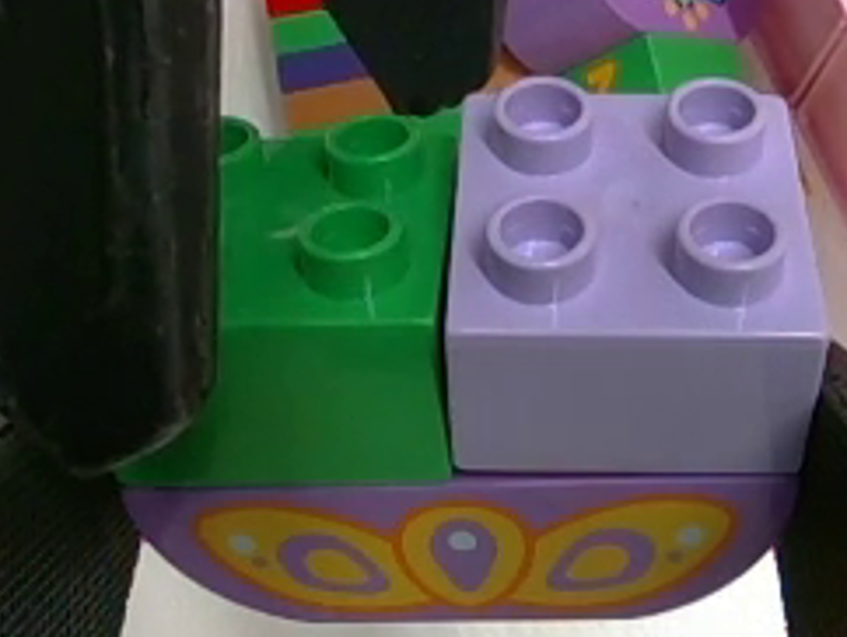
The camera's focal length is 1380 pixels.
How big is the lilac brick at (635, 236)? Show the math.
True size ≈ 3.6 cm
Opposite edges: (635, 96), (635, 470)
Size in the image = 470 − 96 = 374 px
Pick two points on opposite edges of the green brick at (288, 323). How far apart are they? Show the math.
True size ≈ 3.5 cm
Opposite edges: (285, 484), (292, 137)
Size in the image = √((292 − 285)² + (484 − 137)²) = 347 px
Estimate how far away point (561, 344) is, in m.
0.113
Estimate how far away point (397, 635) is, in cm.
32.9
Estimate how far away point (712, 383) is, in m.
0.115
